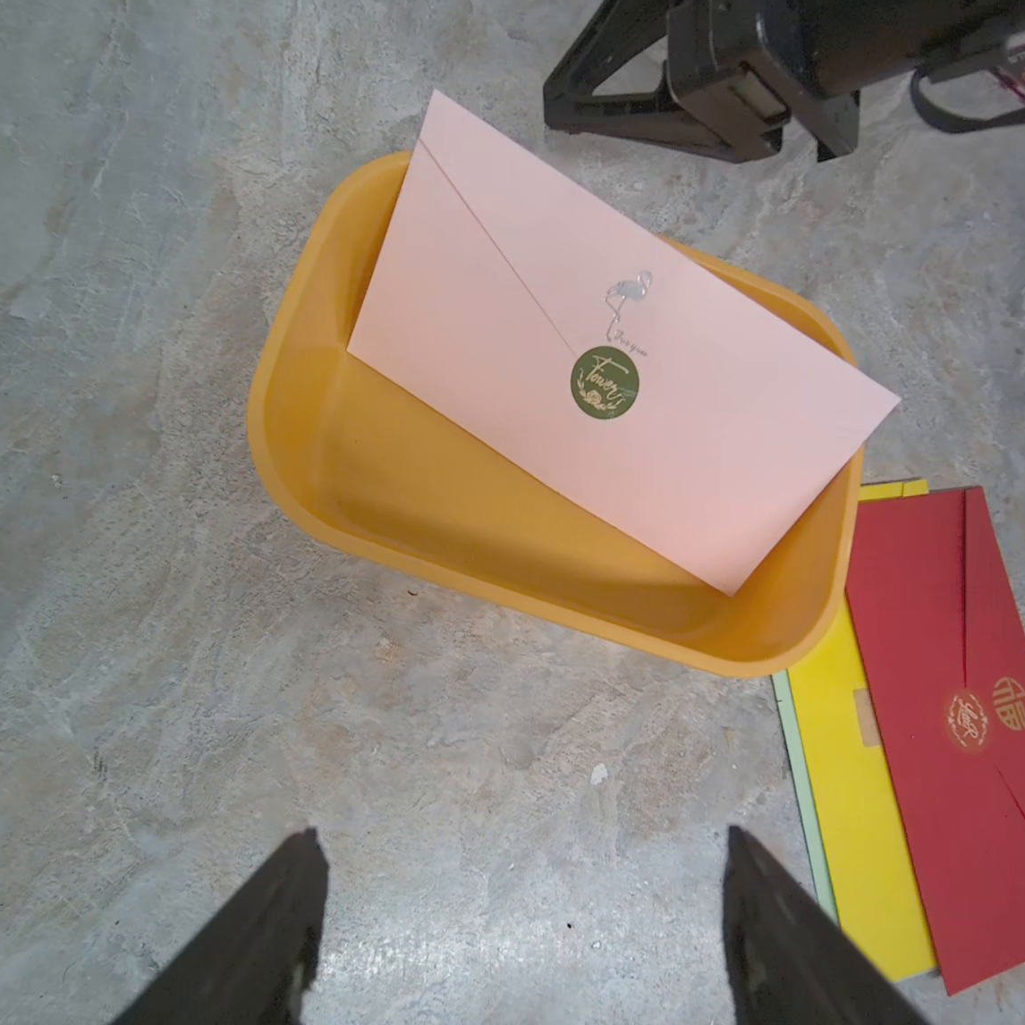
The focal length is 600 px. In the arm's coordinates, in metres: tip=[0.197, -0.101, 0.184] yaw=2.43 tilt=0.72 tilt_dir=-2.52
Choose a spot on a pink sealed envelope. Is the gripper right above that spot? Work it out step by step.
Pink sealed envelope: at (621, 371)
Going straight down, the gripper lands at: (449, 728)
Error right in the picture ≈ 0.066 m
Error up in the picture ≈ 0.140 m
Picture right, in the arm's axes = (cos(yaw), sin(yaw)) = (cos(2.43), sin(2.43)) = (-0.757, 0.653)
Picture up, in the arm's axes = (-sin(yaw), cos(yaw)) = (-0.653, -0.757)
Move = error right × picture right + error up × picture up = 0.066 × (-0.757, 0.653) + 0.140 × (-0.653, -0.757) = (-0.141, -0.063) m
Goal = tip + move = (0.197, -0.101) + (-0.141, -0.063) = (0.056, -0.164) m
Distance to move = √((-0.141)² + (-0.063)²) = 0.154 m
Lined up (within 0.02 m)? 0.154 ≥ 0.02, so no
